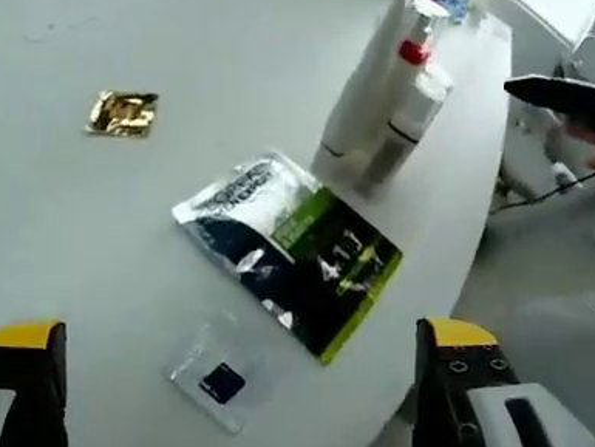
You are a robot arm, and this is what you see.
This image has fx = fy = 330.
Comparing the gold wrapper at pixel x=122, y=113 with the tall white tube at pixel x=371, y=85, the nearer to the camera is the tall white tube.
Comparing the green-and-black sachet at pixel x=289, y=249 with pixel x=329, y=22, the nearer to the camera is the green-and-black sachet at pixel x=289, y=249.
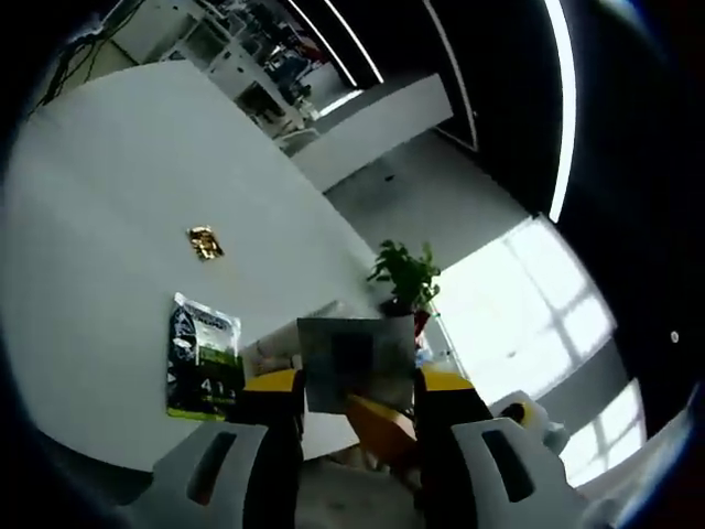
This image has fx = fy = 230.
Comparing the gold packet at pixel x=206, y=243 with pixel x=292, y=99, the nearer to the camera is the gold packet at pixel x=206, y=243.
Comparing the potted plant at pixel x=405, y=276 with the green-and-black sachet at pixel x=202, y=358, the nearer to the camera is the green-and-black sachet.
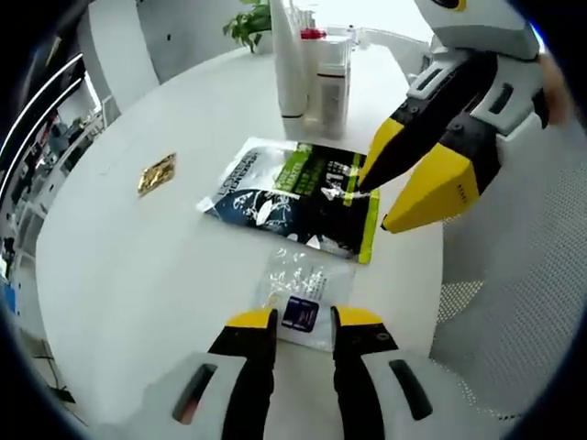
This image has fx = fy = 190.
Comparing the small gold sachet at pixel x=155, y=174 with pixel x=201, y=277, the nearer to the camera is pixel x=201, y=277.
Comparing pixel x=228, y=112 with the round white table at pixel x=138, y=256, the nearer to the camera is the round white table at pixel x=138, y=256.
